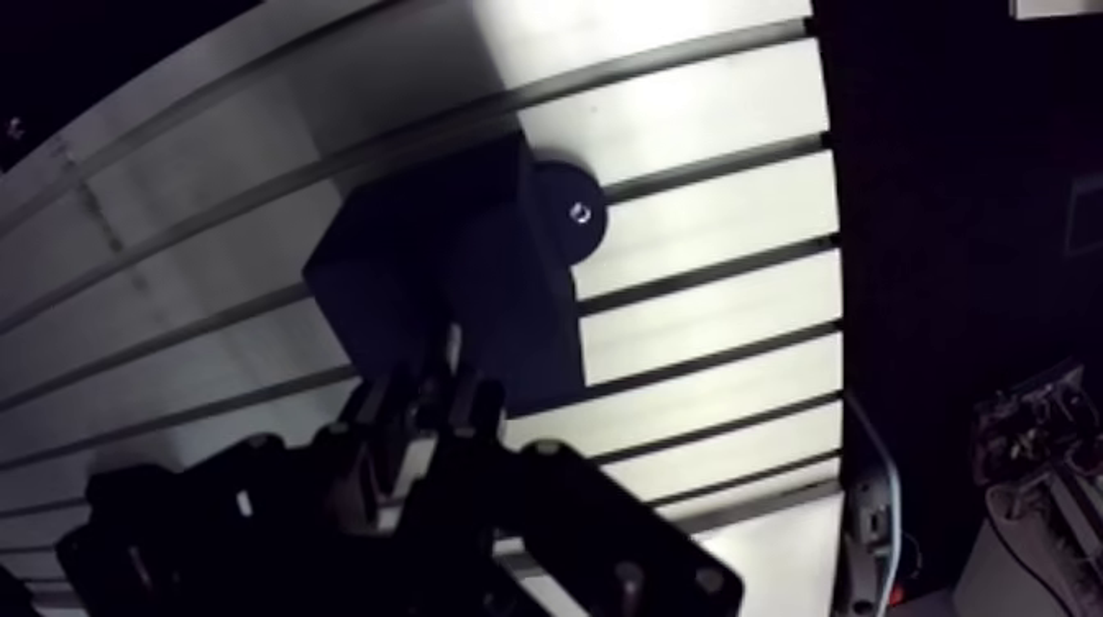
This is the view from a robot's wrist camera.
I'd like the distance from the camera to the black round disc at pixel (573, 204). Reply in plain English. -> Somewhere near 243 millimetres.
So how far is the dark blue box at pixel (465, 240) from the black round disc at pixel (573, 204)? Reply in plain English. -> Estimated: 66 millimetres.
